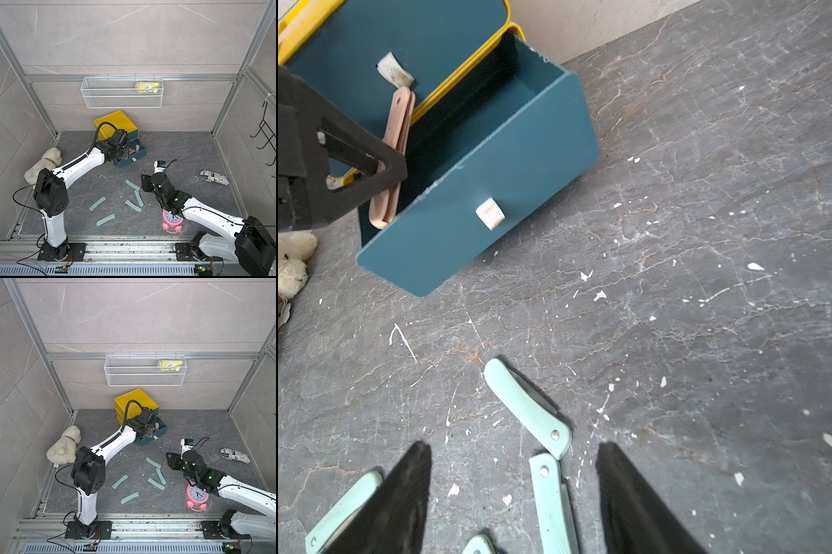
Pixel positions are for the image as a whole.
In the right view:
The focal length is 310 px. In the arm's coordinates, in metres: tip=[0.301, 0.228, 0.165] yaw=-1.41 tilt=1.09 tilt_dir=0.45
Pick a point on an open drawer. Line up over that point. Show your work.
Open drawer: pixel (523, 158)
Going straight down, the gripper lands at: (627, 473)
Error right in the image ≈ -0.020 m
Error up in the image ≈ 0.185 m
Image right, in the arm's axes = (cos(yaw), sin(yaw)) = (cos(-1.41), sin(-1.41)) = (0.160, -0.987)
Image up, in the arm's axes = (-sin(yaw), cos(yaw)) = (0.987, 0.160)
Move = error right · image right + error up · image up = -0.020 · (0.160, -0.987) + 0.185 · (0.987, 0.160) = (0.179, 0.049) m
New position = tip + move = (0.301, 0.228) + (0.179, 0.049) = (0.480, 0.277) m
Distance to move = √(0.179² + 0.049²) = 0.186 m
Lined up before moving (within 0.02 m)? 0.186 ≥ 0.02, so no
